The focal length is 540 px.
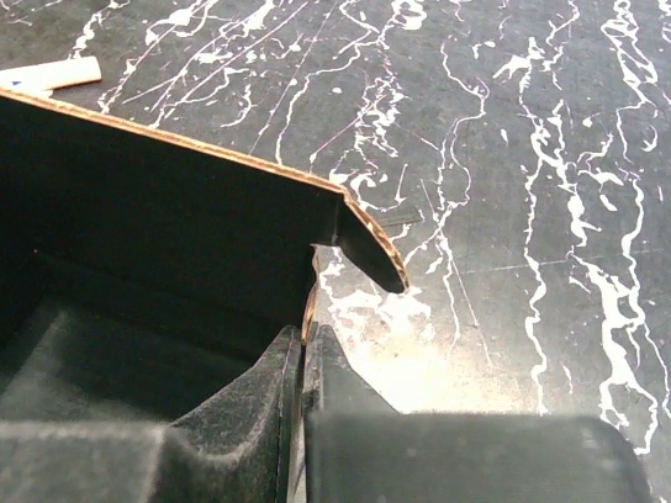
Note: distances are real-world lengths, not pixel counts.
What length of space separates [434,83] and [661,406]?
0.222 metres

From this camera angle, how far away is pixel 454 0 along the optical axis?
407 millimetres

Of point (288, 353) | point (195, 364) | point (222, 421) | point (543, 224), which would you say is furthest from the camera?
point (543, 224)

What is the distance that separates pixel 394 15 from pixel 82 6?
0.210 m

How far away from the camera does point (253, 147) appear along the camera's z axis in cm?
28.9

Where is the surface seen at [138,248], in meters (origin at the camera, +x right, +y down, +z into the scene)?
(-0.066, -0.001, 0.178)

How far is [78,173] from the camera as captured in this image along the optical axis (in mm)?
142

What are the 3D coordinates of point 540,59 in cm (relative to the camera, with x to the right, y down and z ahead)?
(14.0, -13.1, 37.1)

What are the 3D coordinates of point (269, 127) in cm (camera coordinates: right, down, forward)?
(-3.7, -6.9, 30.0)

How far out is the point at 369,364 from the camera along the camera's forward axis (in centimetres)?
21.9

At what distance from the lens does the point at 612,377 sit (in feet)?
0.743

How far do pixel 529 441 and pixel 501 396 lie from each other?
197 mm

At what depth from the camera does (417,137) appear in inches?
12.13

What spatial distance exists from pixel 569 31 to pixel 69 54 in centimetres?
34.2

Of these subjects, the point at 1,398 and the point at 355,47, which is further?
the point at 355,47

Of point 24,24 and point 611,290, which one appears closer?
point 611,290

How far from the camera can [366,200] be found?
0.275m

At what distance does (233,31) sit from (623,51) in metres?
0.276

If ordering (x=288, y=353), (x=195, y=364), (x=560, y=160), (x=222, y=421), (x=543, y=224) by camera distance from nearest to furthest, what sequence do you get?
(x=222, y=421)
(x=288, y=353)
(x=195, y=364)
(x=543, y=224)
(x=560, y=160)

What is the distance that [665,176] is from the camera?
0.310 m

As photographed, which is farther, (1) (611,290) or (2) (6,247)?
(1) (611,290)

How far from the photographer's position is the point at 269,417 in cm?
8.6

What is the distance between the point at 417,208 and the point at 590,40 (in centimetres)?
22.9
